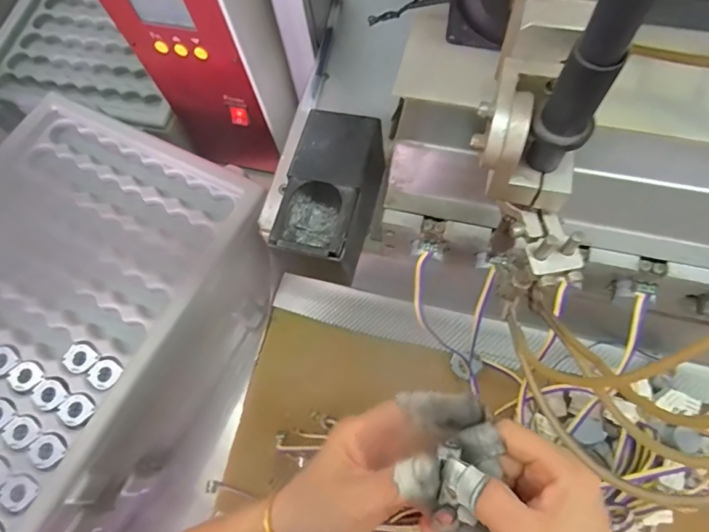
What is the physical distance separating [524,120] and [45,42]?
29.01 inches

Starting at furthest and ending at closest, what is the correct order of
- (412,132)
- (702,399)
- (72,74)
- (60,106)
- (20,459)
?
(72,74) > (60,106) > (702,399) > (20,459) > (412,132)

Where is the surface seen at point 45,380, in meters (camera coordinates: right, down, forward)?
(-0.268, 0.099, 0.391)

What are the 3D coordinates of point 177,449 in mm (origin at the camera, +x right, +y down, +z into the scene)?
(-190, 196, 486)

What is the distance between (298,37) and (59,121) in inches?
11.24

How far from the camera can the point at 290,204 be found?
13.04 inches

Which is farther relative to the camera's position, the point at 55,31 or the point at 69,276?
the point at 55,31

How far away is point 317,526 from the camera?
0.254m

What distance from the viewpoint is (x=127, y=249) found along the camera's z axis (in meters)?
0.438

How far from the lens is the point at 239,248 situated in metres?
0.426

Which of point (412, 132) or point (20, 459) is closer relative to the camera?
point (412, 132)

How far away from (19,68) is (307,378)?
59.4 centimetres

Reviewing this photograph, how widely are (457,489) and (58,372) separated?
13.86 inches

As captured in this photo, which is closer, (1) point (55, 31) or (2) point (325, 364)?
(2) point (325, 364)

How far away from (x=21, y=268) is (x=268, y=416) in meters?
0.279

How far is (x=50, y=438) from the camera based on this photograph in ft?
1.235

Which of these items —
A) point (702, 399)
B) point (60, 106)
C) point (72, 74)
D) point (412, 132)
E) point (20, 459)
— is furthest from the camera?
point (72, 74)

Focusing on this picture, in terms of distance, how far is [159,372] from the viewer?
400mm

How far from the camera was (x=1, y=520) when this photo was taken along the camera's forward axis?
35.3cm

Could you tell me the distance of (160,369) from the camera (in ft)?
1.314

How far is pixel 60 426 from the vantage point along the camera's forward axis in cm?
38.0

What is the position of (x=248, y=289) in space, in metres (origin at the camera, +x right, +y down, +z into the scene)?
(-0.108, 0.024, 0.463)

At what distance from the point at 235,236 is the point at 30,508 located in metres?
0.266
